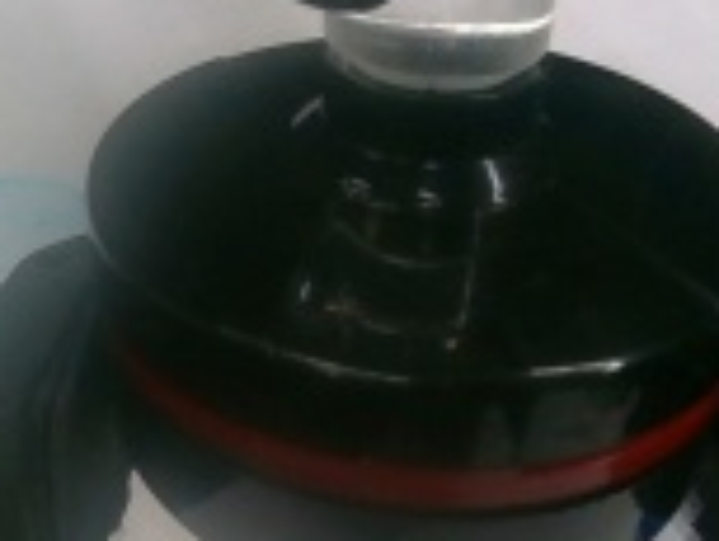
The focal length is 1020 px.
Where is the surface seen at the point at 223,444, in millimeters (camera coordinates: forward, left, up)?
(79, 11, -14)

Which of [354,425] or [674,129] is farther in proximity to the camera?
[674,129]

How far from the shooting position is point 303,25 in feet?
0.884

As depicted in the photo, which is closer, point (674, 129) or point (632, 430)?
point (632, 430)

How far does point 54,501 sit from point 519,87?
1.91 inches

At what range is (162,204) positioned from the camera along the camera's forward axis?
86 millimetres

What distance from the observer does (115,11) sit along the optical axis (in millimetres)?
255

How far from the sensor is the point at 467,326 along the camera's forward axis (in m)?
0.075

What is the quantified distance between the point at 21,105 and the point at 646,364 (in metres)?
0.185

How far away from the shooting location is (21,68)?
23.4 cm

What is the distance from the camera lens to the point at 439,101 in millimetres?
81

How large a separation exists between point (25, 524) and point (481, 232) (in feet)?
0.134

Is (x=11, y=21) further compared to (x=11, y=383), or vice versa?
(x=11, y=21)

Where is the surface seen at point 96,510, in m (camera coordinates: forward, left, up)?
(0.085, 0.022, -0.020)

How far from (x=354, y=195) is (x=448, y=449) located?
0.023m

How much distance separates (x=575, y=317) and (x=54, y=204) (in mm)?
155

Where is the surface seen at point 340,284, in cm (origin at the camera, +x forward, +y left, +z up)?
(7.8, 0.2, -0.1)

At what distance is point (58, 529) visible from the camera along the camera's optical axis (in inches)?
2.96

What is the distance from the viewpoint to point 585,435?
0.075 meters

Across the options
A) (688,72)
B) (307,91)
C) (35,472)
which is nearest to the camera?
(35,472)

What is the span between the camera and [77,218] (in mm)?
207

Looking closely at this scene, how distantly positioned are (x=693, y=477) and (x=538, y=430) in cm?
2.4

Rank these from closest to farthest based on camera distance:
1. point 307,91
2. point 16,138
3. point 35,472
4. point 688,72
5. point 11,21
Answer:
1. point 35,472
2. point 307,91
3. point 16,138
4. point 11,21
5. point 688,72
